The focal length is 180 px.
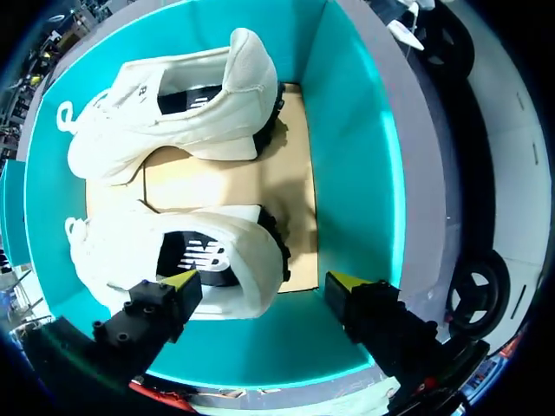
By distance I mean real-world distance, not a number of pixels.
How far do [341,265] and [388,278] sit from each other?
6.8 cm

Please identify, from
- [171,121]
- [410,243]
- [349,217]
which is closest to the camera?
[171,121]

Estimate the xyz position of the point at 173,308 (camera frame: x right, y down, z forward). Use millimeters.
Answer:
(-44, 45, 64)

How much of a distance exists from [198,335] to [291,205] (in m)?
0.169

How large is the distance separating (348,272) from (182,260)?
15.2 centimetres

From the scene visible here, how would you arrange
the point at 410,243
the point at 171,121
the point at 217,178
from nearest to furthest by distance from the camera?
the point at 171,121, the point at 217,178, the point at 410,243

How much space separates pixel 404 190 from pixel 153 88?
17.7 centimetres

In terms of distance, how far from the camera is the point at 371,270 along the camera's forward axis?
10.0cm

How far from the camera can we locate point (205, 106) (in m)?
0.104

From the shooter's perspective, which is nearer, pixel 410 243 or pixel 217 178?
pixel 217 178

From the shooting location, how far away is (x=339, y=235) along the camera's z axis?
0.151 m

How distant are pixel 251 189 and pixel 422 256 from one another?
0.308 meters

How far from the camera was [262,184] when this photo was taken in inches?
8.14

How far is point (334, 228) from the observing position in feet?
0.530

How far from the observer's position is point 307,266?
0.212m

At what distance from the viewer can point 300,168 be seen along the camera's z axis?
0.209 meters

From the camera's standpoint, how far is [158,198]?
0.196 m

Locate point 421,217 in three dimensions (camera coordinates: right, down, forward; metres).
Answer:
(0.247, 0.016, 0.229)

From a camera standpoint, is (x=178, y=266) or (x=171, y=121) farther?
(x=178, y=266)

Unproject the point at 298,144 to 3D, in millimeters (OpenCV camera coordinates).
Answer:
(32, -75, 208)

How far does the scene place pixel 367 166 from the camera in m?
0.100

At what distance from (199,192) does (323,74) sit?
18.2 cm
